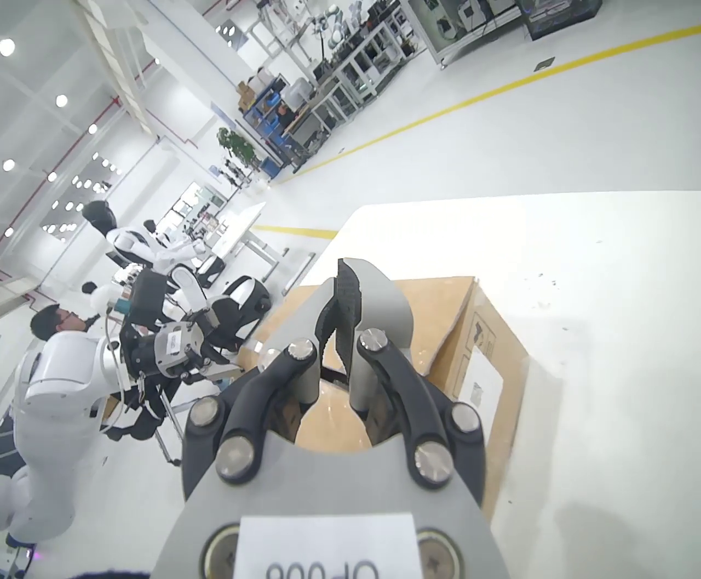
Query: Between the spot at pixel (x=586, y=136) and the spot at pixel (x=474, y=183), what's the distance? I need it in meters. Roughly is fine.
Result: approx. 0.5m
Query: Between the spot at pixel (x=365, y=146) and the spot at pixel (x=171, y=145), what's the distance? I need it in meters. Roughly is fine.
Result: approx. 5.1m
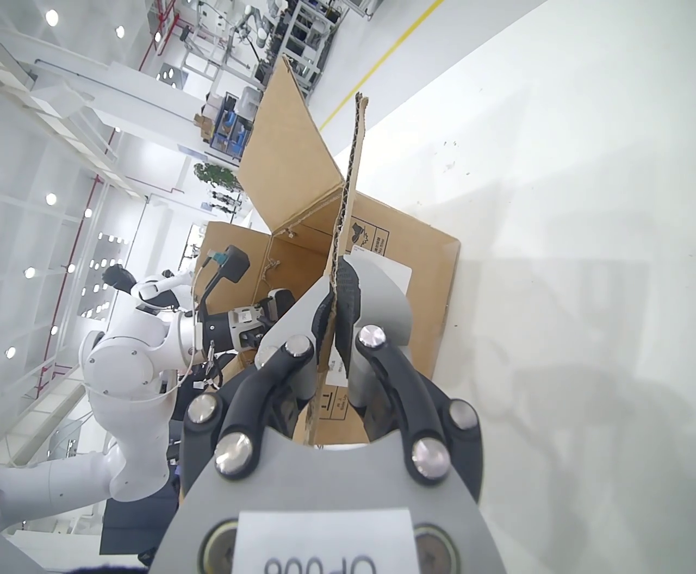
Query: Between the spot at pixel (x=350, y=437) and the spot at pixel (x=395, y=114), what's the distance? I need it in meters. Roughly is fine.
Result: approx. 0.6m
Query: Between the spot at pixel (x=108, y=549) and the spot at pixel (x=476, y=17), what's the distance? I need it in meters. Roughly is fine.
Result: approx. 3.9m
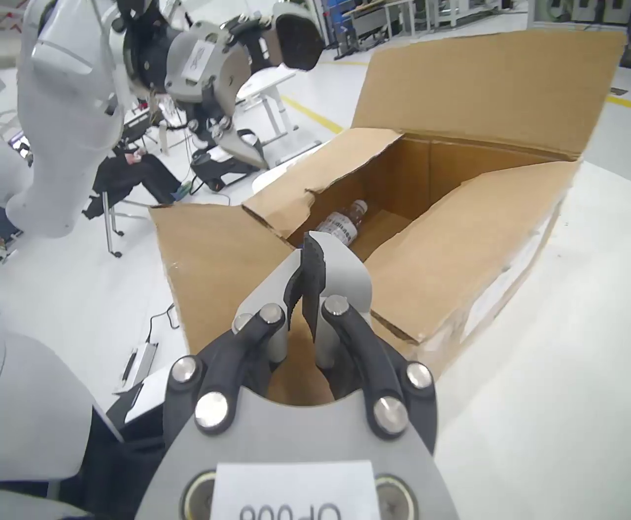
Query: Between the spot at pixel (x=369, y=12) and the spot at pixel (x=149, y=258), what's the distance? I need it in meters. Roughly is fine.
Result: approx. 5.5m
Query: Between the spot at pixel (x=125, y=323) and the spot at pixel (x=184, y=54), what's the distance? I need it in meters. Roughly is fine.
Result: approx. 1.8m
